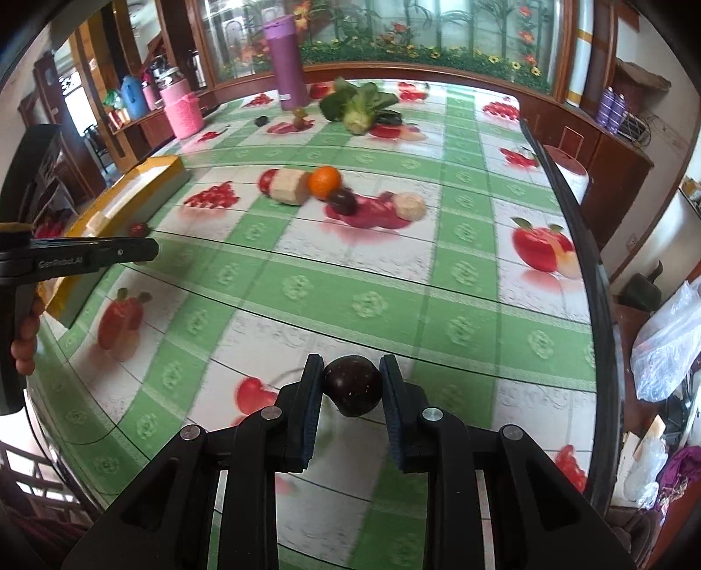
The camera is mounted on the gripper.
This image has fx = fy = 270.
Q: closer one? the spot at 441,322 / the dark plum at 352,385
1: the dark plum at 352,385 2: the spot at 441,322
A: 1
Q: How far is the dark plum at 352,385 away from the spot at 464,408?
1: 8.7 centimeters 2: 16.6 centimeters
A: 1
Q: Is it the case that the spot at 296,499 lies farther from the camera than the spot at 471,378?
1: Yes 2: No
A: 2
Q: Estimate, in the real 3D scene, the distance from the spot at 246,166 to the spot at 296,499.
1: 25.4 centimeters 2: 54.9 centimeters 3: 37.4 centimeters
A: 3
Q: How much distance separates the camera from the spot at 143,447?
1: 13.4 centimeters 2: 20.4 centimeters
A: 1
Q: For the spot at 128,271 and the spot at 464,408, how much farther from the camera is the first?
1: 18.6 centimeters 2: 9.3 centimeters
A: 2
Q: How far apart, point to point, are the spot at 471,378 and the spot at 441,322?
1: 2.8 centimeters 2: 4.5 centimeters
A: 2
